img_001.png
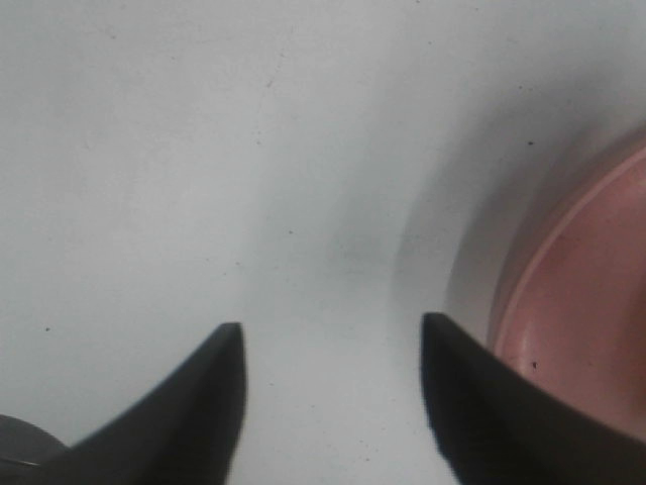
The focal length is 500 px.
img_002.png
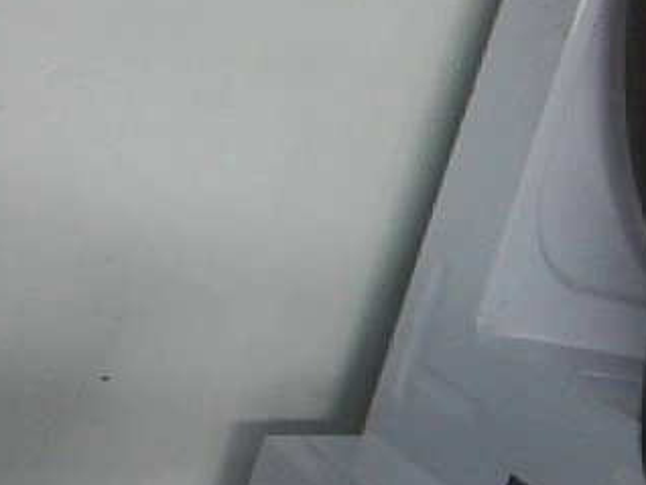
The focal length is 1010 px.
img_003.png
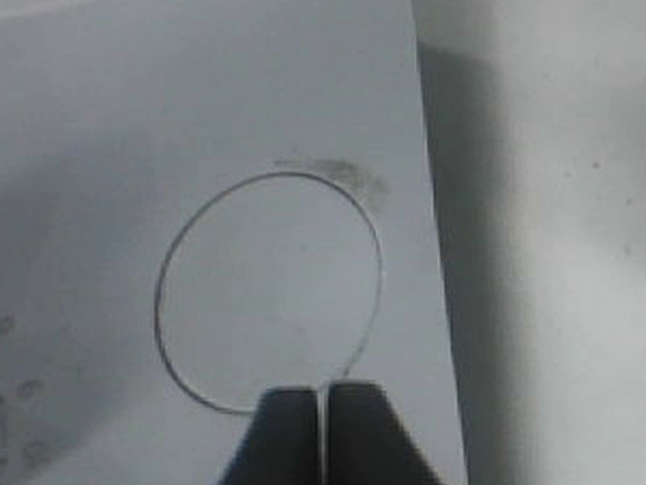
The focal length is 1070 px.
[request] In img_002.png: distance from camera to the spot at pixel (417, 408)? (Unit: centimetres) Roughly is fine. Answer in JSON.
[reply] {"answer_cm": 25}
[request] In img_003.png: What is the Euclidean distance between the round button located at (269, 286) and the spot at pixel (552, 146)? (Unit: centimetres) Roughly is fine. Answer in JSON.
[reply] {"answer_cm": 5}
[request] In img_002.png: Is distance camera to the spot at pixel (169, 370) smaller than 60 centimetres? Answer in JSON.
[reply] {"answer": true}
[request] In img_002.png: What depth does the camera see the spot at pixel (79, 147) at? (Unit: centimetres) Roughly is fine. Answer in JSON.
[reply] {"answer_cm": 24}
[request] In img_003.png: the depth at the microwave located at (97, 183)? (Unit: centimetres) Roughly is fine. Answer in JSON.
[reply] {"answer_cm": 13}
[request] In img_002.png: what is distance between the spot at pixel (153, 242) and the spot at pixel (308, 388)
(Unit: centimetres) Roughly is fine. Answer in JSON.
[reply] {"answer_cm": 7}
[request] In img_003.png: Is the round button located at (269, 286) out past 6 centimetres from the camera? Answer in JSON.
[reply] {"answer": true}
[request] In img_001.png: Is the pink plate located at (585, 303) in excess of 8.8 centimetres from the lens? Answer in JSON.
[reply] {"answer": true}
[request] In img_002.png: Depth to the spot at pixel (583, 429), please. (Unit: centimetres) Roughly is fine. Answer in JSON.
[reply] {"answer_cm": 21}
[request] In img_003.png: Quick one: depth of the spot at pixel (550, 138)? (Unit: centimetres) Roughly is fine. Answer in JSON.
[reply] {"answer_cm": 15}
